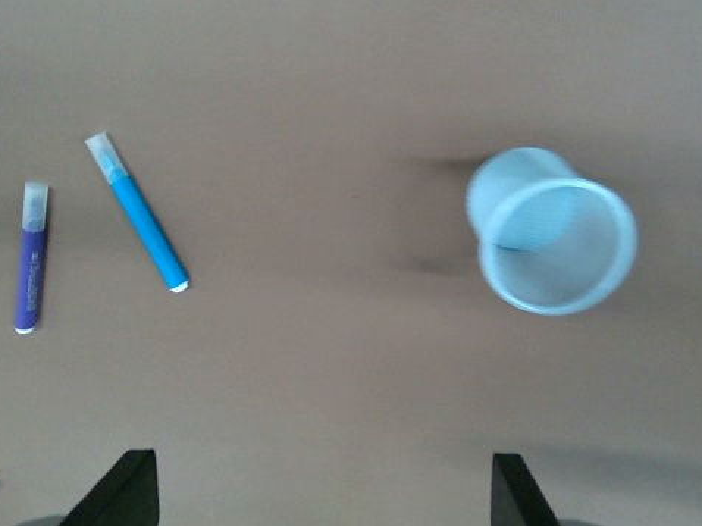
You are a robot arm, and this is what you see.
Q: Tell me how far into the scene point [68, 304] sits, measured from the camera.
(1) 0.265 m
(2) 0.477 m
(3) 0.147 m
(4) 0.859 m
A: 2
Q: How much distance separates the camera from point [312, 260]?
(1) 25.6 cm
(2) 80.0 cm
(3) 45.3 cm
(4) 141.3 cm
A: 3
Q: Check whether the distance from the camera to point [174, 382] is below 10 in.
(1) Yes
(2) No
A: 2
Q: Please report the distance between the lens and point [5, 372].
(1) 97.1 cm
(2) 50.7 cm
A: 2
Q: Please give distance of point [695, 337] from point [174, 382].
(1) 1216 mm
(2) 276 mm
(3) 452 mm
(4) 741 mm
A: 3
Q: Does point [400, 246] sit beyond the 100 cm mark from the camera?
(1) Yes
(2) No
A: 2
